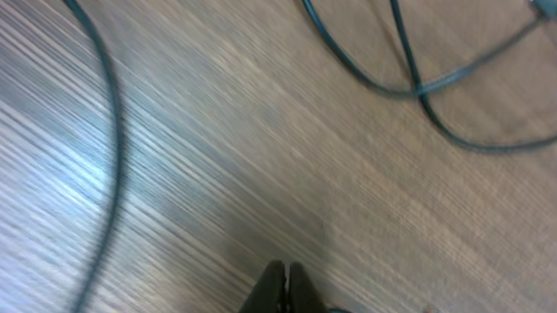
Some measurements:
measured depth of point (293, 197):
146 millimetres
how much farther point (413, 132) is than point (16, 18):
44 millimetres
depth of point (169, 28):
141 millimetres
